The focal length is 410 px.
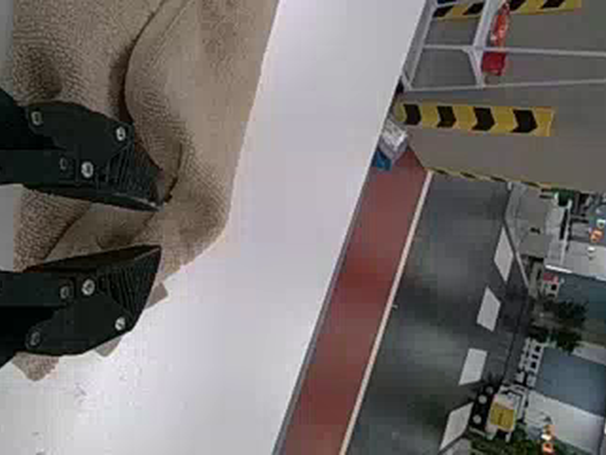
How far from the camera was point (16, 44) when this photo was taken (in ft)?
0.657

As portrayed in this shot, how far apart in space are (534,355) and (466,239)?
11037 mm

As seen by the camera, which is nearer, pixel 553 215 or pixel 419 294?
pixel 419 294

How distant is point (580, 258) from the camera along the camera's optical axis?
1241.9 cm

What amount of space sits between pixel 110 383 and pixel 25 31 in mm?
216

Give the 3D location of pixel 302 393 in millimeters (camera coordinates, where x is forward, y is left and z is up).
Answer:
(2231, 7, -900)

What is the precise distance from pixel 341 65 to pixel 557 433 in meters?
15.626

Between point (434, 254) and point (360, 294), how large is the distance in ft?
4.634

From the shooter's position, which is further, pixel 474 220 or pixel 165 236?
pixel 474 220

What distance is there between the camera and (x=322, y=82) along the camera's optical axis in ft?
1.309

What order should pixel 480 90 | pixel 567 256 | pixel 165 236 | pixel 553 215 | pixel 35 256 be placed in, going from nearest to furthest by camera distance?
pixel 35 256 → pixel 165 236 → pixel 480 90 → pixel 553 215 → pixel 567 256

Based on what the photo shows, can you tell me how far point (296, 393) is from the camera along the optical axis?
217.1 centimetres

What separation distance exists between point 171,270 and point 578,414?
51.790ft

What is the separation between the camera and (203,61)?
26.9cm

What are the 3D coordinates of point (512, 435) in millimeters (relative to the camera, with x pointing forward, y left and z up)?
(7904, -4026, -3997)

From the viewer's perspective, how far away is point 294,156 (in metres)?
0.387

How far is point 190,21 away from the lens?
25.7 cm

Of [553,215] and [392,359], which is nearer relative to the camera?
[392,359]

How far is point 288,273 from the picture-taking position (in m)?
0.415

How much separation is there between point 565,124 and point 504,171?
2.193 ft

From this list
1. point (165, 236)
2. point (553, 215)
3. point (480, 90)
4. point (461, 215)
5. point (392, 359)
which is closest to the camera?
point (165, 236)

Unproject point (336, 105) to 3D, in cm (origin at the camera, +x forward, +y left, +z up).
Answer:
(42.4, -3.4, 12.6)

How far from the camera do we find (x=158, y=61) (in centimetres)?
24.4
